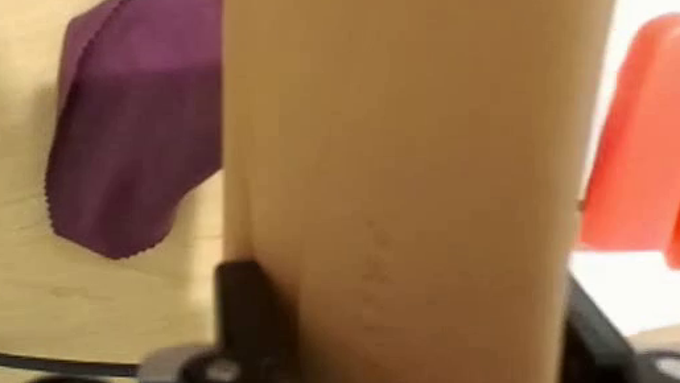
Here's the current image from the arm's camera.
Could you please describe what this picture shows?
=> The picture shows a close, slightly blurry view of a smooth tan object between black gripper parts, with a purple pinked-edge cloth on a pale wood-toned surface to the left and a red-orange object against a white area to the right.
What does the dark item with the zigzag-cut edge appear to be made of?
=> Purple fabric
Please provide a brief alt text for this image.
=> A large tan object stands between dark gripper parts, with a purple cloth to the left and a red-orange object to the right.
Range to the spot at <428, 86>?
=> around 12.3 cm
